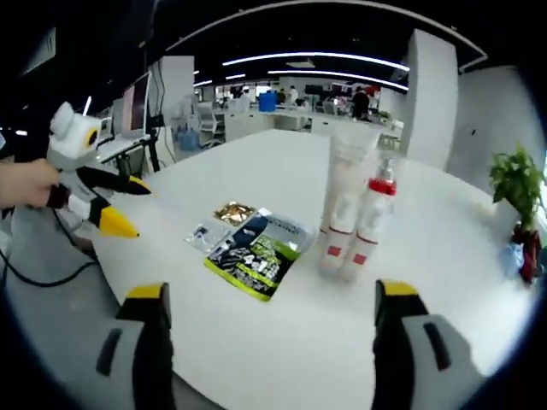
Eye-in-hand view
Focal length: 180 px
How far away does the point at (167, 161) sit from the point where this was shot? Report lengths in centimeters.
Roughly 185.7 cm.

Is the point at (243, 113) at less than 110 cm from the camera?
No

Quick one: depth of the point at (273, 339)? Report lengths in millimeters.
Maybe 152 mm.

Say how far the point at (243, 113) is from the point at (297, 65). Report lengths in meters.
The distance is about 3.495 m.

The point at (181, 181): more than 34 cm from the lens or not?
Yes

